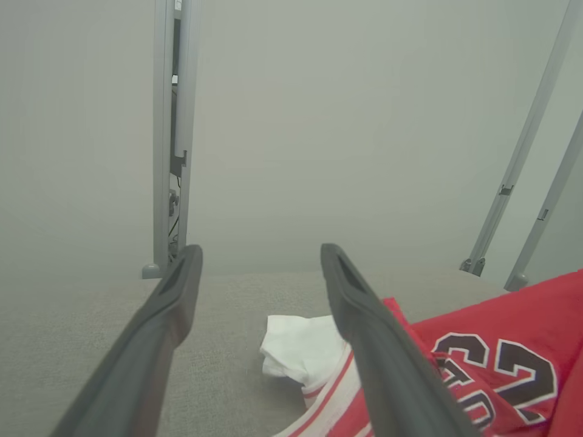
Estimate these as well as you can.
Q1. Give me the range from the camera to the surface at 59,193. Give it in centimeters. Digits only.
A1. 53.8

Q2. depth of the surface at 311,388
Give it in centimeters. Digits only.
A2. 22.8

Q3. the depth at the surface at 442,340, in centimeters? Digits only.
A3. 28.1

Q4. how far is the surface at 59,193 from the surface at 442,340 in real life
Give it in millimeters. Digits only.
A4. 663

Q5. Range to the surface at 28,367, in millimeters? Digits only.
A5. 219

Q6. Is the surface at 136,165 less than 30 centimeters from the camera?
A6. No

